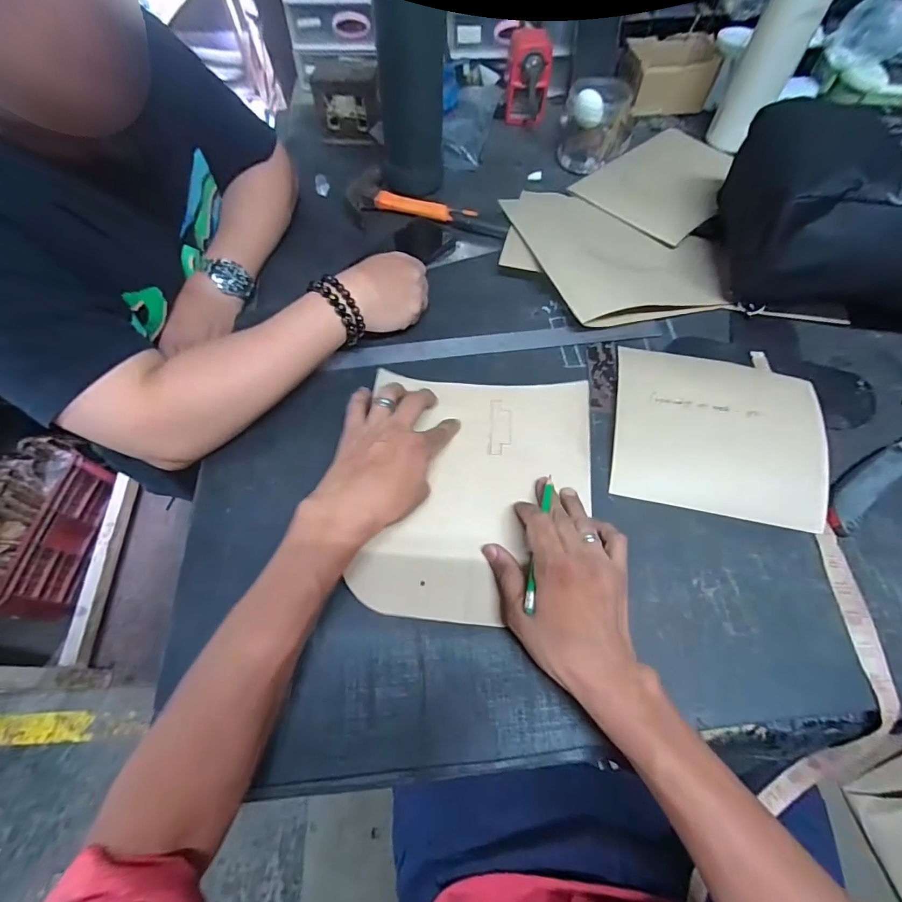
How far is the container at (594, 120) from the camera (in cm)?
70.0
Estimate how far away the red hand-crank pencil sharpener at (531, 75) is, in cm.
75.0
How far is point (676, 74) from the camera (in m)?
0.756
